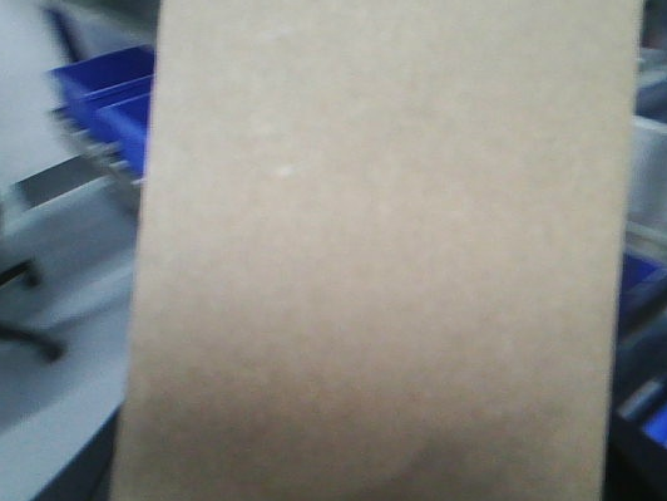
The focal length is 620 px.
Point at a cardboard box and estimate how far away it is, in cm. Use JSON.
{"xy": [380, 271], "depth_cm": 7.8}
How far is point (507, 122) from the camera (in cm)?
7.8
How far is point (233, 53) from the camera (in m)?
0.081
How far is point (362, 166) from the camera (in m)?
0.078
